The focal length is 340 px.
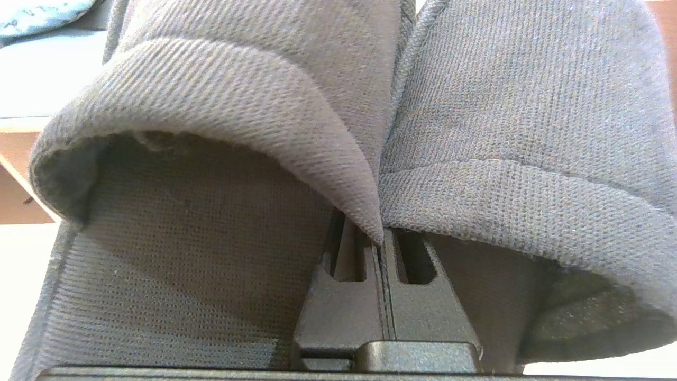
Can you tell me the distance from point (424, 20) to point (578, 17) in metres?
0.056

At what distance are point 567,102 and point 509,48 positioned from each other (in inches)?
1.14

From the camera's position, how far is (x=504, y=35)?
0.129 meters

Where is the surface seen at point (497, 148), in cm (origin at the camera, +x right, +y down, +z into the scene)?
(5.1, -1.4, 11.2)

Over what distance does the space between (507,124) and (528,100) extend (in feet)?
0.040

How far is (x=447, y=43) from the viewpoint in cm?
13.6

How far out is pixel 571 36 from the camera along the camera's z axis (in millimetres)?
126

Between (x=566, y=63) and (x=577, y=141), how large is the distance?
0.033m

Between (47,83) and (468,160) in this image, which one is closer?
(468,160)

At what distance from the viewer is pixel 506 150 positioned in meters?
0.111

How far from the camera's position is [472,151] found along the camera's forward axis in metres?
0.115

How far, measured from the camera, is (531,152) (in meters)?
0.110

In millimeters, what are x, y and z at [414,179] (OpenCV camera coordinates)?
(25, -5, 117)

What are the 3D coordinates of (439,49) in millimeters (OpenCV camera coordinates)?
(39, -57, 136)

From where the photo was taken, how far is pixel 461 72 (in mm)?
128

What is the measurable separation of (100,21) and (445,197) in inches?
36.95

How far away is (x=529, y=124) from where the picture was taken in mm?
115

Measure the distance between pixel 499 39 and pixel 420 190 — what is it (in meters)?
0.067

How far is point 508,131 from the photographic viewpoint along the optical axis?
11.5 cm
